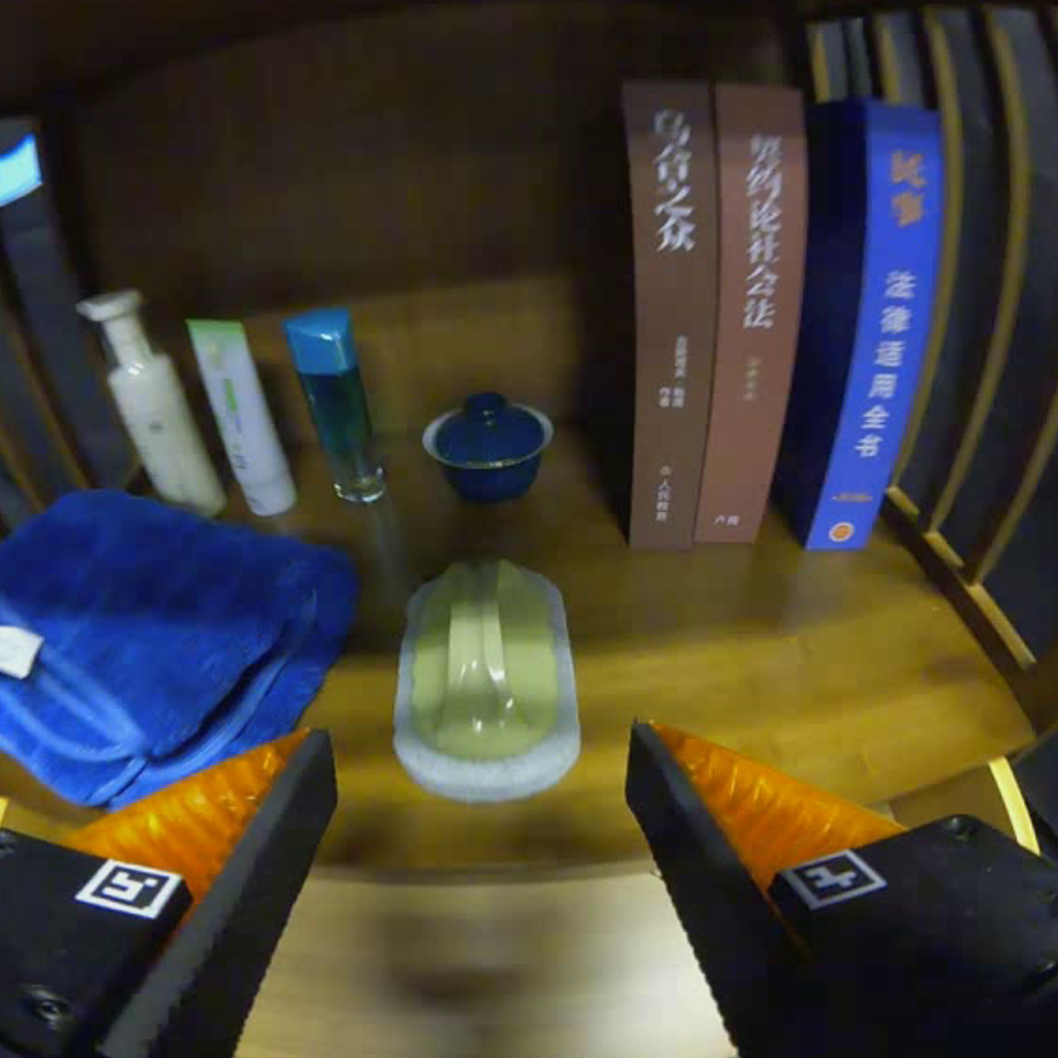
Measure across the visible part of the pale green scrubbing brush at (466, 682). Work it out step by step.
Physical size ≈ 7.0 cm
Edge pixels: (398, 682), (574, 682)
Apparent size = 574 − 398 = 176 px
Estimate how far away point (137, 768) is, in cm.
19.1
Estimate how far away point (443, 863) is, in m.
0.188
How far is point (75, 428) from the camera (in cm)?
36.0
